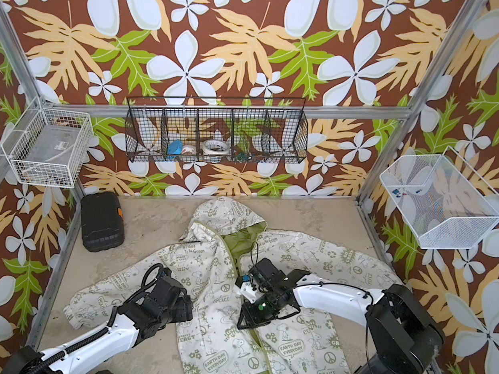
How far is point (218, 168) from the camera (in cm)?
116.3
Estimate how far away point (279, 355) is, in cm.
82.2
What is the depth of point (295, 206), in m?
1.210
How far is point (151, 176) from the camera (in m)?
1.191
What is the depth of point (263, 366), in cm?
82.0
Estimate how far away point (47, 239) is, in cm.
102.2
